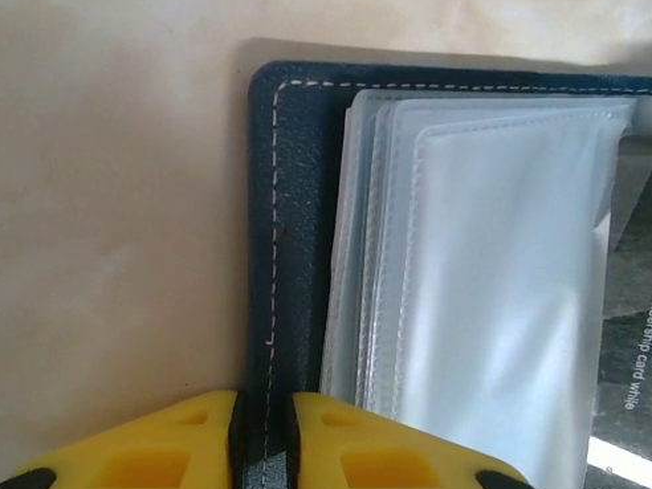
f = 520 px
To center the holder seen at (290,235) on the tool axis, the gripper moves 0.4 cm to the right and 3.3 cm up.
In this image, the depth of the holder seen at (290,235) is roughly 8.5 cm.
